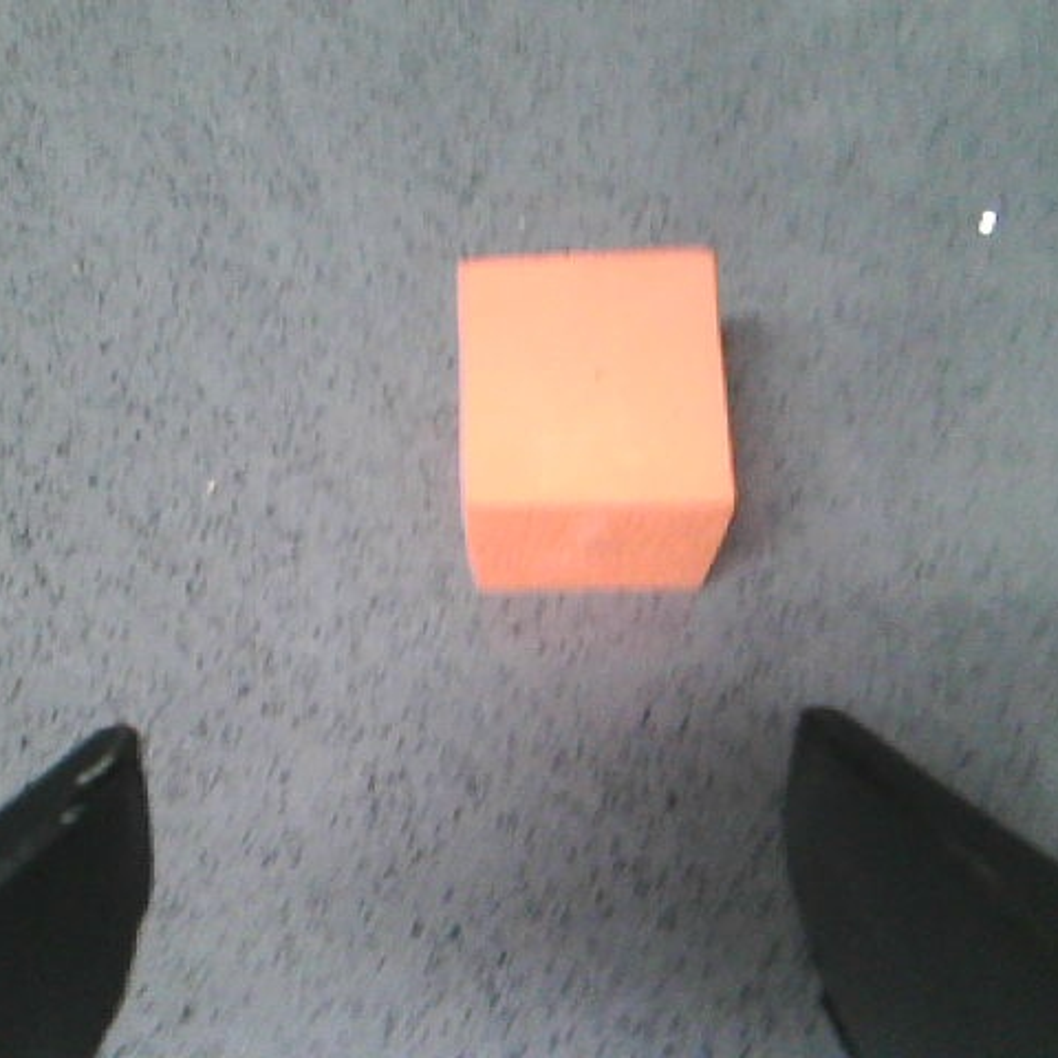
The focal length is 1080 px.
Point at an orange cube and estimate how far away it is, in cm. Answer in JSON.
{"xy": [596, 441], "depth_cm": 23.7}
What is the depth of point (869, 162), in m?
0.335
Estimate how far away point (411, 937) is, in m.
0.255
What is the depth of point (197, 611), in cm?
29.1
